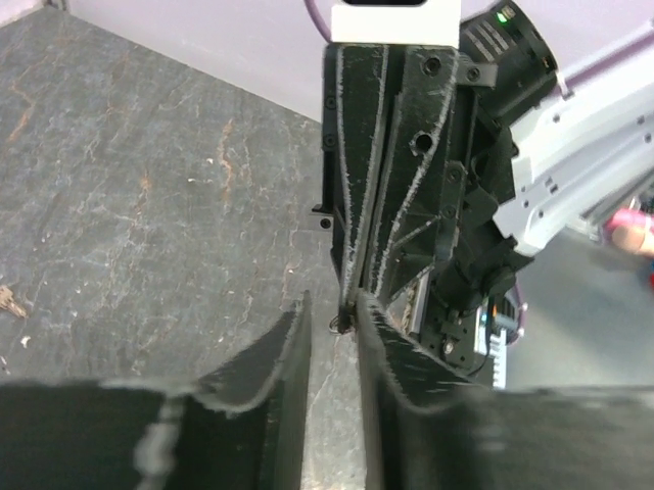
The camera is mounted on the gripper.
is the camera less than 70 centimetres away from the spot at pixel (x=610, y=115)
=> yep
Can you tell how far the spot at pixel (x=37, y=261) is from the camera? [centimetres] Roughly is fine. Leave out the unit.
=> 47
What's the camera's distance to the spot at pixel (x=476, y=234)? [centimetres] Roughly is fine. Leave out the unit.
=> 47
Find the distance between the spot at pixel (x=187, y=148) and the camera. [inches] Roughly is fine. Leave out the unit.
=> 25
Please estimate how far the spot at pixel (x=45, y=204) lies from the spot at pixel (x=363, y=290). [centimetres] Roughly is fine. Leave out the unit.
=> 49
